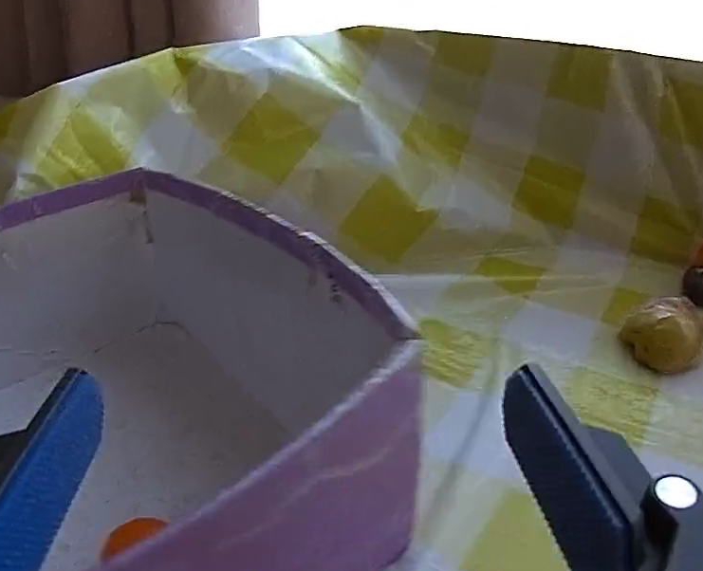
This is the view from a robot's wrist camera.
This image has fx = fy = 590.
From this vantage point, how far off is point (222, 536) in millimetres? about 147 mm
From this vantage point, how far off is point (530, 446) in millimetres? about 101 mm
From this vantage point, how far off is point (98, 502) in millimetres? about 271 mm
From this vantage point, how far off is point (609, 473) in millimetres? about 80 mm
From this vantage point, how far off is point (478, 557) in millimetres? about 247 mm
